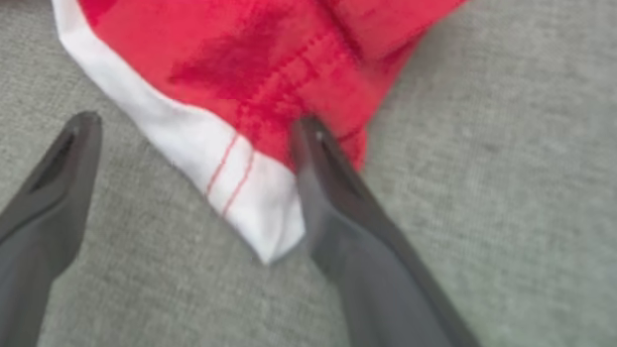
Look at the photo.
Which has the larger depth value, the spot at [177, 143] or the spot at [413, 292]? Farther: the spot at [177, 143]
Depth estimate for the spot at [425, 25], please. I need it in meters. I'd say 0.097 m.
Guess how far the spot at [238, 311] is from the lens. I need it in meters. 0.092 m, roughly.
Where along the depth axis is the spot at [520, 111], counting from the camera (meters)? That's 0.103 m.
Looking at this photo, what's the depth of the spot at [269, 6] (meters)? It's 0.100 m away.
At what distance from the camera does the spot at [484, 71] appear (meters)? Its depth is about 0.107 m.
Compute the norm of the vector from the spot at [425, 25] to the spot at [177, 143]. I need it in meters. Somewhere around 0.055 m.
